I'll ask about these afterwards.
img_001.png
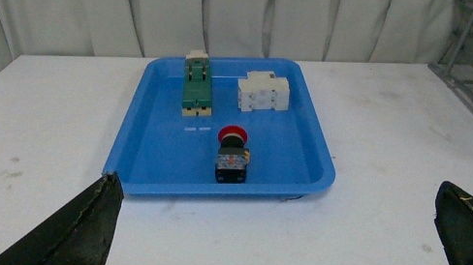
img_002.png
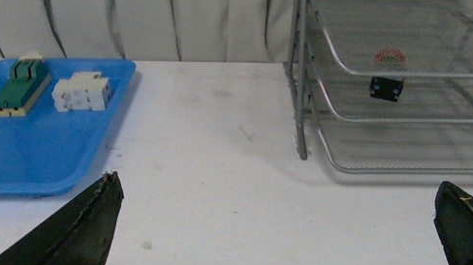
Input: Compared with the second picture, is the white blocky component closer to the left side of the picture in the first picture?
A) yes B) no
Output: B)
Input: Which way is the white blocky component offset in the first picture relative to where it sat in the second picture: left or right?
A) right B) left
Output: A)
